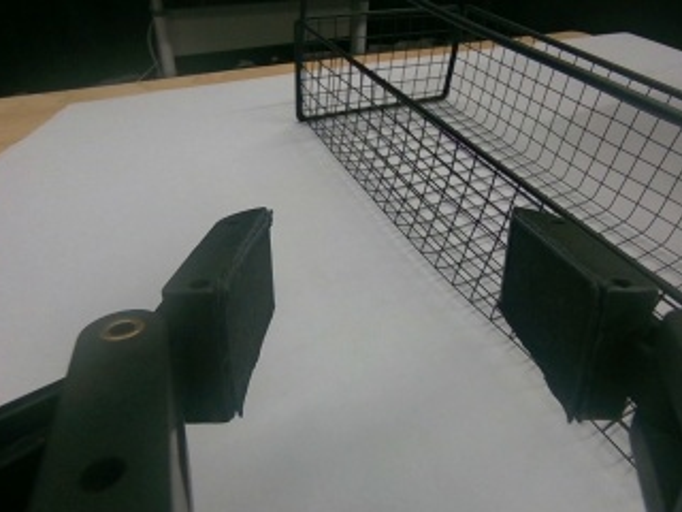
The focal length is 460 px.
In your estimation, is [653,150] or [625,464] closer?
[625,464]

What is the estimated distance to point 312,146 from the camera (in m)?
0.346

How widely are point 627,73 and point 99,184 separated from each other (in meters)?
0.332

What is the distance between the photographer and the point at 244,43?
1.731m

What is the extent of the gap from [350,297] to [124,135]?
0.733 feet

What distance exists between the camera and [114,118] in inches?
14.24

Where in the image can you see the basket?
(599, 137)

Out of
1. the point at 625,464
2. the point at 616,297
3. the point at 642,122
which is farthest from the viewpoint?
the point at 642,122

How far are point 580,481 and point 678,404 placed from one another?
0.425ft

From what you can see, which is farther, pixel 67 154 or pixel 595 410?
pixel 67 154

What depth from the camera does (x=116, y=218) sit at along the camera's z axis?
26.8cm

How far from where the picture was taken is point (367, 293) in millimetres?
235

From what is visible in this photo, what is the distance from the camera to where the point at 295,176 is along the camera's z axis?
314 mm

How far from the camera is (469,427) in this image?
0.181 metres

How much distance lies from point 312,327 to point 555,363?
0.140 m

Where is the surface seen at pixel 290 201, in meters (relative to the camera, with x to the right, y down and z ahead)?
(-0.031, -0.034, 0.291)

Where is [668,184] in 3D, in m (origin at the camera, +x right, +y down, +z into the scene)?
(0.246, -0.054, 0.335)

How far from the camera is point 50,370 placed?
0.627 ft
